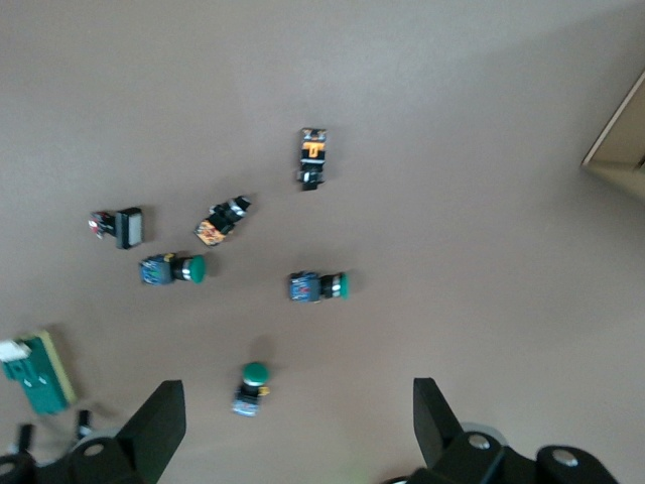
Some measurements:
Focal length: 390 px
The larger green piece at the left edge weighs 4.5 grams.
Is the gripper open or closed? It is open.
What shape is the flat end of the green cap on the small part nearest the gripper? The end of the green cap is round.
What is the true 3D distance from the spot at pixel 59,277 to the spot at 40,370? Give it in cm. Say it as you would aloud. thirteen centimetres
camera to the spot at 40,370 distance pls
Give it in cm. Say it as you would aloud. fifty-four centimetres
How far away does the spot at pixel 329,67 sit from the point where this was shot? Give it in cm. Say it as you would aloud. forty-seven centimetres
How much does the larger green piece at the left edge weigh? The larger green piece weighs 4.5 grams.
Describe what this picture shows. Several small parts, some with green caps, lie scattered on a plain pale surface, with black gripper fingers at the bottom edge and a larger green piece at the left.
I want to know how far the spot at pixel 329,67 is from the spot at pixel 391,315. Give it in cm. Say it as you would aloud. thirty-five centimetres
